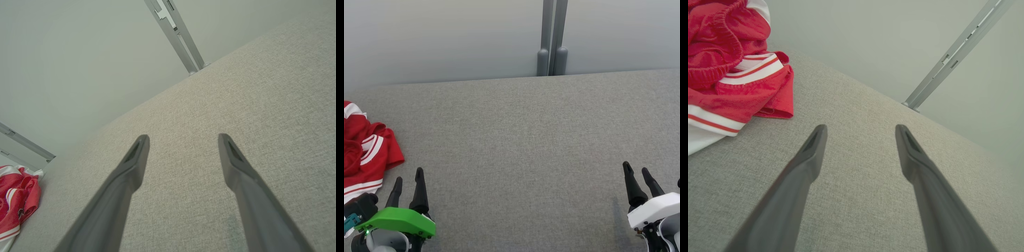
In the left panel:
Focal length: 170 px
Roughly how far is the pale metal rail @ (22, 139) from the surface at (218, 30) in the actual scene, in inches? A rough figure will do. 46 in or so.
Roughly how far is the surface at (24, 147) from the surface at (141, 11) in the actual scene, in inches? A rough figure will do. 40 in or so.
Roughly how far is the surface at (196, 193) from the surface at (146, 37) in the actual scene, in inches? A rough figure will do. 25 in or so.
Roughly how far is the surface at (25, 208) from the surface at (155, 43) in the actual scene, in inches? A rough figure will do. 25 in or so.
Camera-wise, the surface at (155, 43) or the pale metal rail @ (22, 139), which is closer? The surface at (155, 43) is nearer the lens.
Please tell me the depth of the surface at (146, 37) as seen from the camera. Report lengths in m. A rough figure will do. Around 0.66 m.
